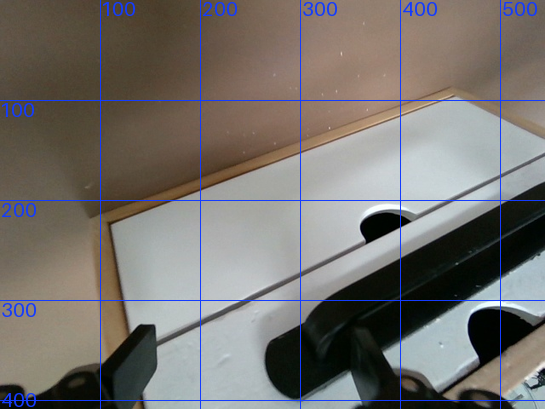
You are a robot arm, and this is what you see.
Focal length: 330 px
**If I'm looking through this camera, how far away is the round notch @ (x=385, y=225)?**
226 mm.

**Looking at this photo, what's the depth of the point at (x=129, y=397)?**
124 mm.

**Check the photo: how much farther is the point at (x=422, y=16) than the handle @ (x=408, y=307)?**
97 mm.

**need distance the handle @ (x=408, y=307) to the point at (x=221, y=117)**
167 mm.

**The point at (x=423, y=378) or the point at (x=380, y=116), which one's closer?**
The point at (x=423, y=378).

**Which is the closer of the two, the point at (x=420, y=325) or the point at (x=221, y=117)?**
The point at (x=420, y=325).

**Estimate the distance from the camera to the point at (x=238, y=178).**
262 mm.

